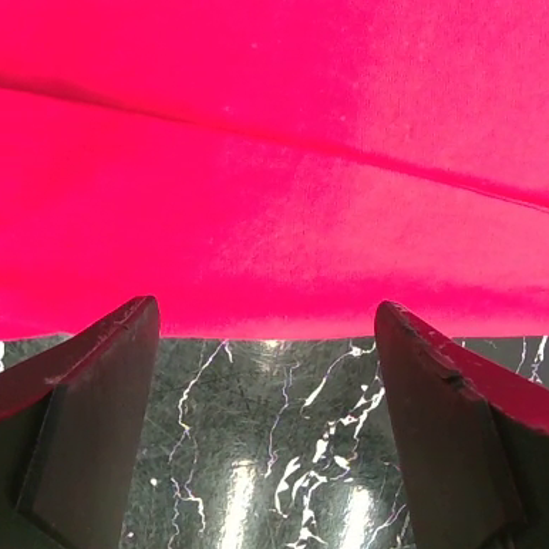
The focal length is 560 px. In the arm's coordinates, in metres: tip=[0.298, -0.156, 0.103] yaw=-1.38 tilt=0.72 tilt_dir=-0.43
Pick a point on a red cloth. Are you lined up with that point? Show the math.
Red cloth: at (279, 114)
Spot straight below the gripper: (170, 231)
Gap right in the picture ≈ 0.049 m
Gap up in the picture ≈ 0.044 m
Picture right, in the arm's axes = (cos(yaw), sin(yaw)) = (cos(-1.38), sin(-1.38)) = (0.190, -0.982)
Picture up, in the arm's axes = (-sin(yaw), cos(yaw)) = (0.982, 0.190)
Move = gap right · picture right + gap up · picture up = 0.049 · (0.190, -0.982) + 0.044 · (0.982, 0.190) = (0.053, -0.040) m
Target = tip + move = (0.298, -0.156) + (0.053, -0.040) = (0.351, -0.196) m
Distance to move = √(0.053² + (-0.040)²) = 0.066 m
Lined up (within 0.02 m)? 0.066 ≥ 0.02, so no
